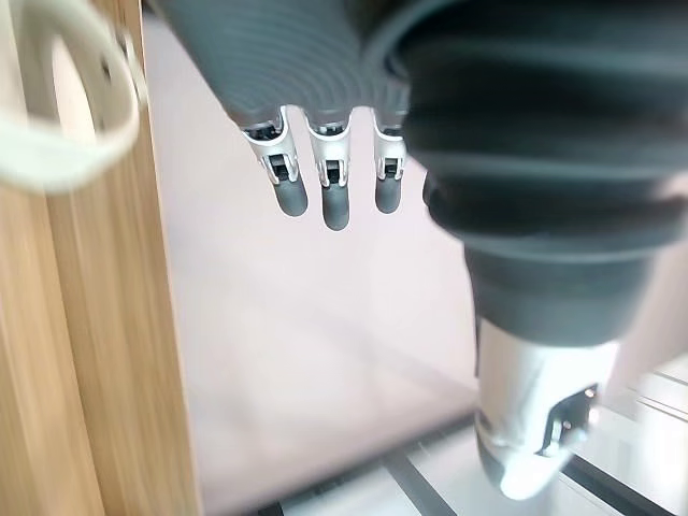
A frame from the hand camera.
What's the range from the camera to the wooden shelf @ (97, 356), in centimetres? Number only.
24.0

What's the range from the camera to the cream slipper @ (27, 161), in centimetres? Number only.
19.0

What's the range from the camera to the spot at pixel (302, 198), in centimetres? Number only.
19.5

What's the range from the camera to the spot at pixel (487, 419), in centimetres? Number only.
8.1

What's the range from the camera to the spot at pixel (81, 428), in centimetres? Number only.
23.6

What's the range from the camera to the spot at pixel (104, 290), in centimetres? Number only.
23.7

